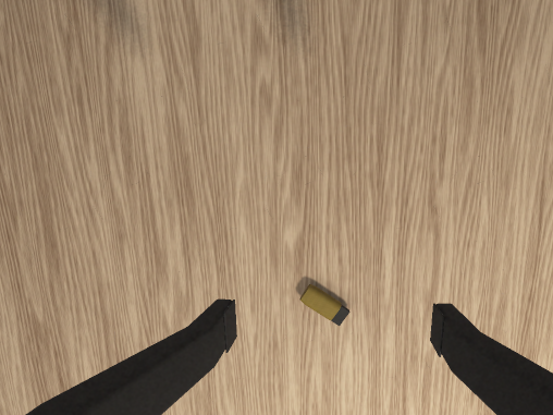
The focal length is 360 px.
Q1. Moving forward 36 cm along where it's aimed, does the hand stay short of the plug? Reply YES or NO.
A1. NO

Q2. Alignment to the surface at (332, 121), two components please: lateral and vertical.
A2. left by 0.2 cm; up by 10.3 cm

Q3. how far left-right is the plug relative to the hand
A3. left by 0.9 cm

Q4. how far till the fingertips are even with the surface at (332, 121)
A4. 17.8 cm

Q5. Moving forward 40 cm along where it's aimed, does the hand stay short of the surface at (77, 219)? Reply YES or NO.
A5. NO

